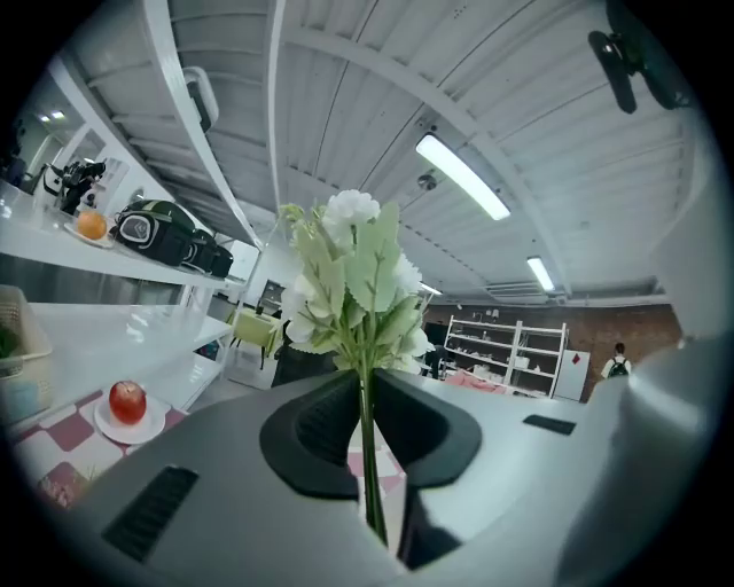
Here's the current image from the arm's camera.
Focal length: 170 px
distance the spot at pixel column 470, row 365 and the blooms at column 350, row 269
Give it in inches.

Just about 198.6 in.

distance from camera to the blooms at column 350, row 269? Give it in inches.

About 4.0 in.

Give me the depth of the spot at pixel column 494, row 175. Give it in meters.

Approximately 1.390 m.

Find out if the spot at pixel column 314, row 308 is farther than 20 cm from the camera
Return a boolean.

False

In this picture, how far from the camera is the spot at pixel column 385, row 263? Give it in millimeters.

About 105 mm.

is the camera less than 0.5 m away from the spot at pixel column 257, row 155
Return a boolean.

False

